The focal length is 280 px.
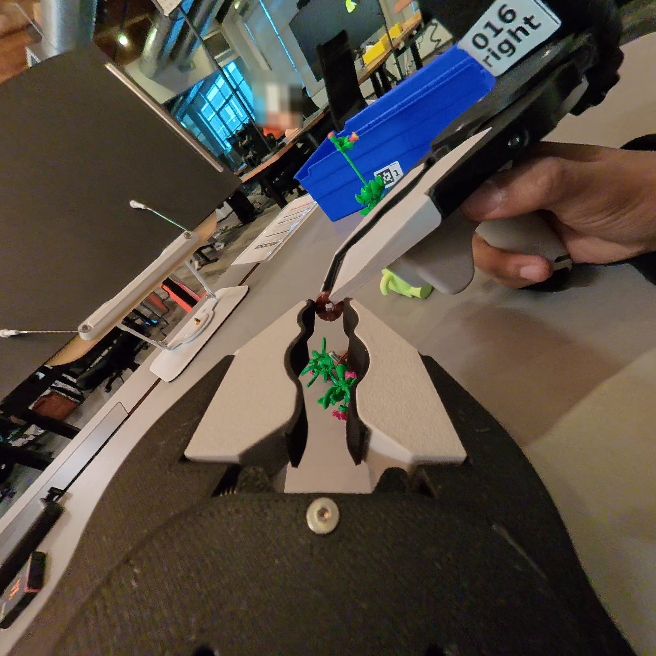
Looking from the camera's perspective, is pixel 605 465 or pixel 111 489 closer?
pixel 111 489

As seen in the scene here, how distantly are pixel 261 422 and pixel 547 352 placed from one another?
0.587 ft

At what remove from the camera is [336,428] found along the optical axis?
0.22m

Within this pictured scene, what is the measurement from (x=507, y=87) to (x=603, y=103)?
29.1cm

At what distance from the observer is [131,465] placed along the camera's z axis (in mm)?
62

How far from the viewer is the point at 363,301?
30.7cm

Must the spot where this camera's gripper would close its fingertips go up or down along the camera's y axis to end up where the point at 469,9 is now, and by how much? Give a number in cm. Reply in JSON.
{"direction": "up", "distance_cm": 14.4}

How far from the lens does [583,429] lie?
136 millimetres

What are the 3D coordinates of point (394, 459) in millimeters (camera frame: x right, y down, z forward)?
(16, 31, 66)

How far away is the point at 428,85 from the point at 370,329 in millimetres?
574

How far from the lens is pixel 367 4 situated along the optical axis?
4.26m

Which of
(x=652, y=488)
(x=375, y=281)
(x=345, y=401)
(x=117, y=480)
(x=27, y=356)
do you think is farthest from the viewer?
(x=27, y=356)

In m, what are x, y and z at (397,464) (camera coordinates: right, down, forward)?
(0.016, 0.032, 0.065)

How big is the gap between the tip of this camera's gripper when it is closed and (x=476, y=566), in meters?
0.12

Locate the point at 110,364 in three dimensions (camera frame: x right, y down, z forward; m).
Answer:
(-1.410, 0.238, 1.785)

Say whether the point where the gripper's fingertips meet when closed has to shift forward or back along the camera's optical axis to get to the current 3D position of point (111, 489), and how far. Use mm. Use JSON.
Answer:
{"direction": "back", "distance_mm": 95}

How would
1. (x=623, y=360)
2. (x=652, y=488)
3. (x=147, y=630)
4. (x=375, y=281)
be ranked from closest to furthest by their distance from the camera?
(x=147, y=630), (x=652, y=488), (x=623, y=360), (x=375, y=281)

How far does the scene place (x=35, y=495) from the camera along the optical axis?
468 mm

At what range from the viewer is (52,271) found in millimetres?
375

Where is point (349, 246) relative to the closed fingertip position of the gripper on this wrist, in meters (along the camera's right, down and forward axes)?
(0.012, -0.032, 0.004)

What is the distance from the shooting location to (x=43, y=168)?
15.00 inches

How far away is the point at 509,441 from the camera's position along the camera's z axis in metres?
0.07

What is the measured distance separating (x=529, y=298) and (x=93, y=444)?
2.117ft

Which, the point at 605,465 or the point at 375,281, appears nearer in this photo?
the point at 605,465

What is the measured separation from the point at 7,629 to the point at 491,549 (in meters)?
0.50
